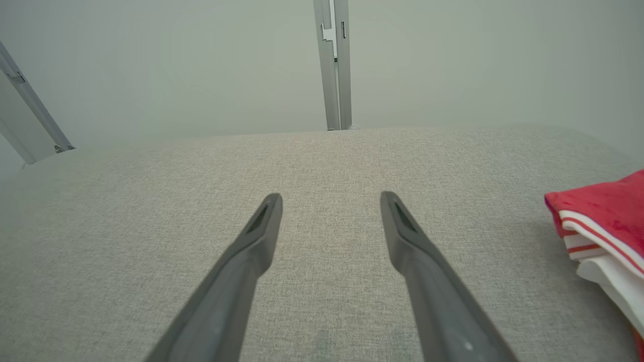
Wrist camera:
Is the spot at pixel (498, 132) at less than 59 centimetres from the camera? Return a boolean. true
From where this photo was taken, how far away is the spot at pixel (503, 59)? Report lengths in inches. roughly 22.6 inches
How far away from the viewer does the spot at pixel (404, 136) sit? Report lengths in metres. roughly 0.382 metres
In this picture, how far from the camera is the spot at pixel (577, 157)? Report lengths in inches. roughly 11.7 inches
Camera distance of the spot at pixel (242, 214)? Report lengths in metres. roughly 0.255 metres
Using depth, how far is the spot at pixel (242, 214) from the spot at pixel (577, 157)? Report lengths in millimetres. roughly 408 millimetres
